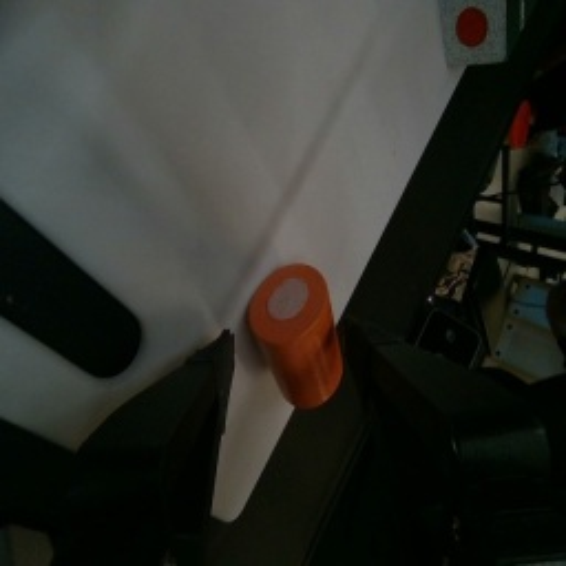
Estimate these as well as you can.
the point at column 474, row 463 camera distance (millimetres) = 71
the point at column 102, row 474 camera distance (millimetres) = 69
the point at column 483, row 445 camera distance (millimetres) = 72
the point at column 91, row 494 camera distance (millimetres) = 68
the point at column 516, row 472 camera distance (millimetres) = 72
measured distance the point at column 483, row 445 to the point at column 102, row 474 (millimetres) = 78
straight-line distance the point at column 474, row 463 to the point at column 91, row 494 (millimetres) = 78
